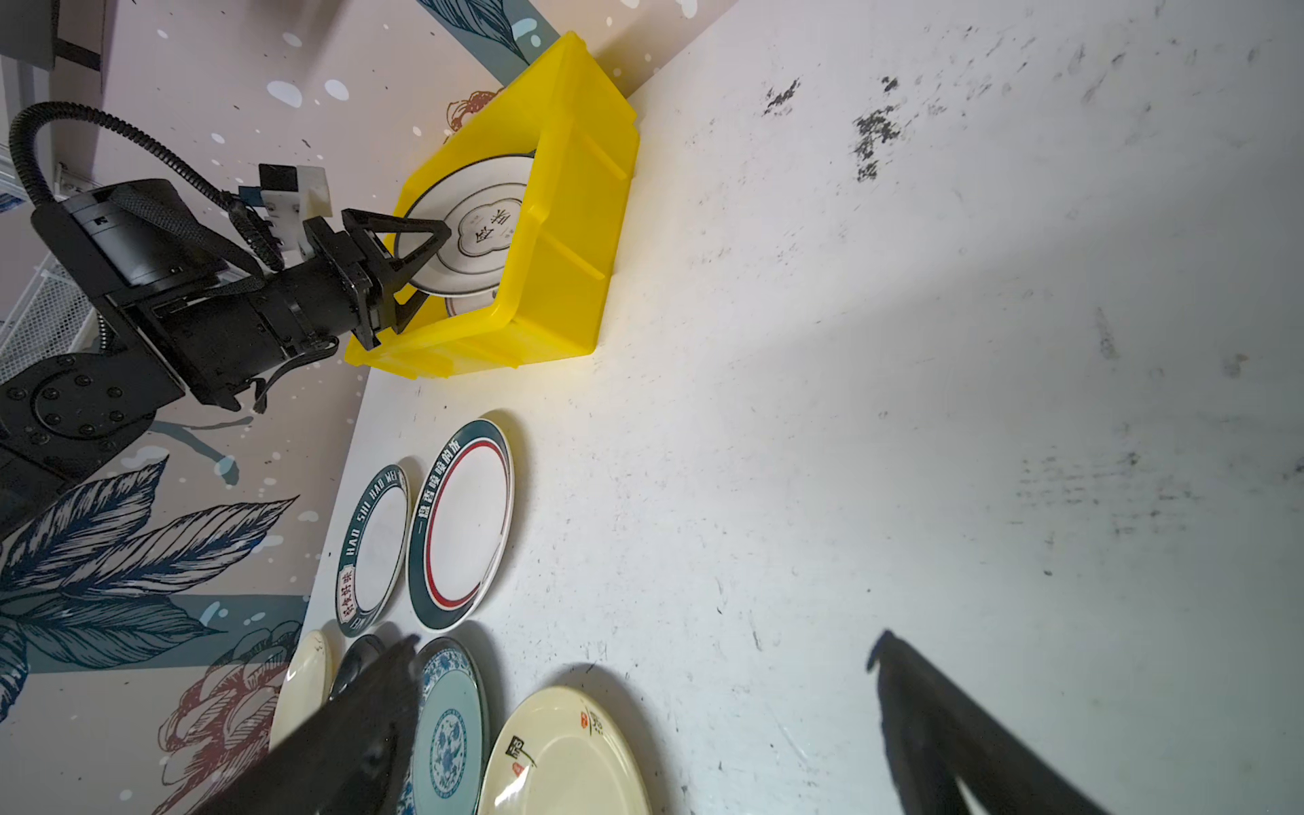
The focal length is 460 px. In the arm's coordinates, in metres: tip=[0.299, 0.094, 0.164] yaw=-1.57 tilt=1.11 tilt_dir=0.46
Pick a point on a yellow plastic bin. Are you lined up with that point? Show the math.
Yellow plastic bin: pixel (564, 114)
Spot straight below the gripper: (878, 653)
Error right in the picture ≈ -0.125 m
Error up in the picture ≈ 0.350 m
Picture right, in the arm's axes = (cos(yaw), sin(yaw)) = (cos(-1.57), sin(-1.57)) = (0.001, -1.000)
Picture up, in the arm's axes = (-sin(yaw), cos(yaw)) = (1.000, 0.001)
Move = error right · picture right + error up · picture up = -0.125 · (0.001, -1.000) + 0.350 · (1.000, 0.001) = (0.350, 0.125) m
Goal = tip + move = (0.299, 0.094) + (0.350, 0.125) = (0.649, 0.219) m
Distance to move = √(0.350² + 0.125²) = 0.372 m
Lined up (within 0.02 m)? 0.372 ≥ 0.02, so no
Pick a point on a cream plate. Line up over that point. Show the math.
Cream plate: pixel (564, 765)
Spot straight below the gripper: (878, 653)
Error right in the picture ≈ -0.197 m
Error up in the picture ≈ -0.058 m
Picture right, in the arm's axes = (cos(yaw), sin(yaw)) = (cos(-1.57), sin(-1.57)) = (0.001, -1.000)
Picture up, in the arm's axes = (-sin(yaw), cos(yaw)) = (1.000, 0.001)
Move = error right · picture right + error up · picture up = -0.197 · (0.001, -1.000) + (-0.058) · (1.000, 0.001) = (-0.058, 0.197) m
Goal = tip + move = (0.299, 0.094) + (-0.058, 0.197) = (0.241, 0.291) m
Distance to move = √((-0.058)² + 0.197²) = 0.205 m
Already lined up (within 0.02 m)? 0.205 ≥ 0.02, so no
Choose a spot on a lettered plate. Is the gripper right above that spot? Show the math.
Lettered plate: pixel (464, 502)
Spot straight below the gripper: (878, 653)
Error right in the picture ≈ -0.357 m
Error up in the picture ≈ 0.123 m
Picture right, in the arm's axes = (cos(yaw), sin(yaw)) = (cos(-1.57), sin(-1.57)) = (0.001, -1.000)
Picture up, in the arm's axes = (-sin(yaw), cos(yaw)) = (1.000, 0.001)
Move = error right · picture right + error up · picture up = -0.357 · (0.001, -1.000) + 0.123 · (1.000, 0.001) = (0.123, 0.357) m
Goal = tip + move = (0.299, 0.094) + (0.123, 0.357) = (0.422, 0.451) m
Distance to move = √(0.123² + 0.357²) = 0.378 m
Lined up (within 0.02 m)? 0.378 ≥ 0.02, so no
